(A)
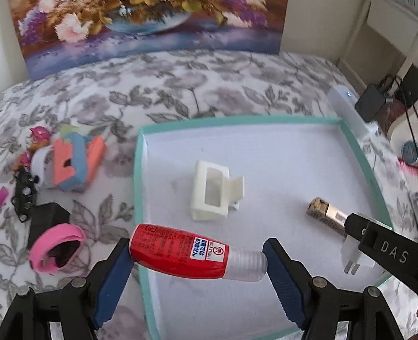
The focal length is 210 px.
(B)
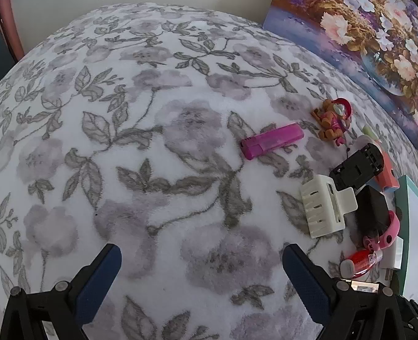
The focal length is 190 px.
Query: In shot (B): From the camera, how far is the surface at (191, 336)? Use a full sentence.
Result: From the lens, the surface at (191, 336) is about 0.102 meters away.
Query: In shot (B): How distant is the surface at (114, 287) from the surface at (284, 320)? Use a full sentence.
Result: As the crow flies, the surface at (284, 320) to the surface at (114, 287) is 0.144 meters.
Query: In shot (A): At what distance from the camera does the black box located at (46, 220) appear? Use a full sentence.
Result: The image puts the black box located at (46, 220) at a depth of 0.153 meters.
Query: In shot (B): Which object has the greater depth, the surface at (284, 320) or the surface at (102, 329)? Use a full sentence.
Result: Between the surface at (284, 320) and the surface at (102, 329), the more distant from the lens is the surface at (284, 320).
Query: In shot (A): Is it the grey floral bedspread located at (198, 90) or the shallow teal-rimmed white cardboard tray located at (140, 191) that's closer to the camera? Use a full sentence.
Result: Comparing the grey floral bedspread located at (198, 90) and the shallow teal-rimmed white cardboard tray located at (140, 191), the smaller distance from the camera belongs to the shallow teal-rimmed white cardboard tray.
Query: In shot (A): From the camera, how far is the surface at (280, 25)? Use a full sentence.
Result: The surface at (280, 25) sits 0.348 meters from the camera.
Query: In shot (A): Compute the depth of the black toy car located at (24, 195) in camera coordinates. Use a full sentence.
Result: The distance from the camera to the black toy car located at (24, 195) is 0.156 meters.
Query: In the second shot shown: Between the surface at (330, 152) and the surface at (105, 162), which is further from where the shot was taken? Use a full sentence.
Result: Between the surface at (330, 152) and the surface at (105, 162), the one that lies farther from the camera is the surface at (330, 152).
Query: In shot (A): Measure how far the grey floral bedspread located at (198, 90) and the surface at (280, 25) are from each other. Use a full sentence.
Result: distance from the grey floral bedspread located at (198, 90) to the surface at (280, 25) is roughly 0.260 meters
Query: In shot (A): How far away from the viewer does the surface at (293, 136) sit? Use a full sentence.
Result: Looking through the camera, the surface at (293, 136) is about 0.268 meters away.
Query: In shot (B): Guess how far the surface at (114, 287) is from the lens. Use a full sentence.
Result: The camera is separated from the surface at (114, 287) by 0.109 meters.
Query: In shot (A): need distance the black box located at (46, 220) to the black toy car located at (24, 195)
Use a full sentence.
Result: The Euclidean distance from the black box located at (46, 220) to the black toy car located at (24, 195) measures 0.048 meters.
